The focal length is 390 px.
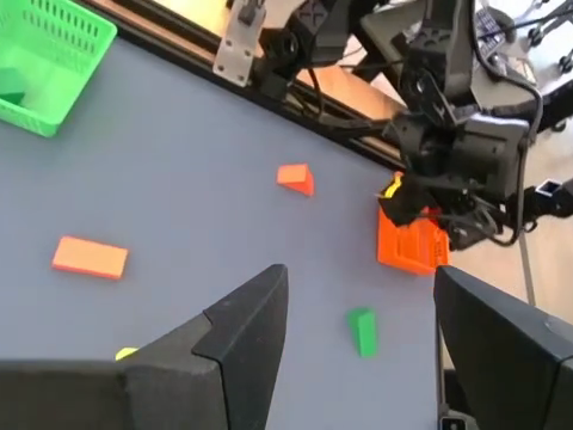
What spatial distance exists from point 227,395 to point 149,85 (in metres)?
0.541

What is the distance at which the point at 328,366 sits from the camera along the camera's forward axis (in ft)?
1.620

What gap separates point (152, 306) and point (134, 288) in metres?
0.027

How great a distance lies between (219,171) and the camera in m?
0.533

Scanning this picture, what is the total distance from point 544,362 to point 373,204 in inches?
23.57

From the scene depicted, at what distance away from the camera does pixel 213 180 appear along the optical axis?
1.717 ft

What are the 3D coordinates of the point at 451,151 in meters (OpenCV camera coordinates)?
(0.172, -0.066, 0.385)

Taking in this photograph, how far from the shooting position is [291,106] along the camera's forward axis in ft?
2.039

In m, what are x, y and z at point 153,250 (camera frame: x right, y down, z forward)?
(-0.149, 0.040, 0.454)

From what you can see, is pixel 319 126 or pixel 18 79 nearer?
pixel 18 79

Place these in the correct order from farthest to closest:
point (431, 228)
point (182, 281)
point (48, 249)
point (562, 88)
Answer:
point (431, 228)
point (562, 88)
point (182, 281)
point (48, 249)

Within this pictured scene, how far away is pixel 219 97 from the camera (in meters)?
0.581

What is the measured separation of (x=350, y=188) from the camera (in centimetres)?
63.4

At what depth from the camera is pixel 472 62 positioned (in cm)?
40.3

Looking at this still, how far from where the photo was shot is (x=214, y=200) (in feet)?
1.683

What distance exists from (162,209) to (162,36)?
0.828 feet

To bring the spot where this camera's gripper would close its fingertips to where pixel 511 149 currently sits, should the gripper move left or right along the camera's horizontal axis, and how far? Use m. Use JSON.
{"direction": "right", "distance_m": 0.192}

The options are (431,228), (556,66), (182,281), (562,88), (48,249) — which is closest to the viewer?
(48,249)

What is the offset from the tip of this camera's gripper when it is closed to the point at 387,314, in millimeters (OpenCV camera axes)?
(131, 130, 460)

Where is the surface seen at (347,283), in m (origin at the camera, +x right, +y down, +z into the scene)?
(0.091, 0.100, 0.559)

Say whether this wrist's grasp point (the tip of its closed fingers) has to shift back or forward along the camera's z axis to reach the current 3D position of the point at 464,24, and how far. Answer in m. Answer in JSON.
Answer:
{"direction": "forward", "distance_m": 0.261}

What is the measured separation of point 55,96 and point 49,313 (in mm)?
243

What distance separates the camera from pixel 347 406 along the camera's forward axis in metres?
0.483

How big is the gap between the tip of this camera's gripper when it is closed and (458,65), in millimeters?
356

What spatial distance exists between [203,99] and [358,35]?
39.0cm

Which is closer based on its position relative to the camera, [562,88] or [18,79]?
[18,79]

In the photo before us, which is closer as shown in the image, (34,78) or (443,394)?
(34,78)
